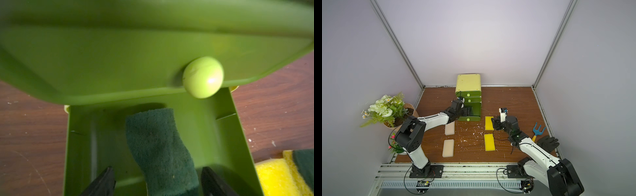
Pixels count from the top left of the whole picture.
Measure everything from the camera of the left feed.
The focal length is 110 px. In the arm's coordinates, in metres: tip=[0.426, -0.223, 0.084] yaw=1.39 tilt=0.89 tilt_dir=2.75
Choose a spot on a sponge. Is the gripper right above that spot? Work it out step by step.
Sponge: pixel (158, 144)
Where the gripper would land: (150, 163)
Error right in the picture ≈ 0.008 m
Error up in the picture ≈ 0.019 m
Picture right, in the arm's axes = (cos(yaw), sin(yaw)) = (cos(1.39), sin(1.39)) = (0.180, 0.984)
Picture up, in the arm's axes = (-sin(yaw), cos(yaw)) = (-0.984, 0.180)
Move = error right * picture right + error up * picture up = 0.008 * (0.180, 0.984) + 0.019 * (-0.984, 0.180) = (-0.017, 0.011) m
Goal = tip + move = (0.426, -0.223) + (-0.017, 0.011) = (0.409, -0.212) m
Length of the move = sqrt((-0.017)^2 + 0.011^2) = 0.02025 m
Lined up (within 0.02 m)? 0.02025 >= 0.02, so no
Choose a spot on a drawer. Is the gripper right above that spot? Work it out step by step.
Drawer: pixel (221, 135)
Where the gripper would land: (150, 163)
Error right in the picture ≈ 0.113 m
Error up in the picture ≈ 0.033 m
Picture right, in the arm's axes = (cos(yaw), sin(yaw)) = (cos(1.39), sin(1.39)) = (0.180, 0.984)
Picture up, in the arm's axes = (-sin(yaw), cos(yaw)) = (-0.984, 0.180)
Move = error right * picture right + error up * picture up = 0.113 * (0.180, 0.984) + 0.033 * (-0.984, 0.180) = (-0.012, 0.117) m
Goal = tip + move = (0.426, -0.223) + (-0.012, 0.117) = (0.414, -0.106) m
Length of the move = sqrt((-0.012)^2 + 0.117^2) = 0.118 m
Lined up (within 0.02 m)? 0.118 >= 0.02, so no
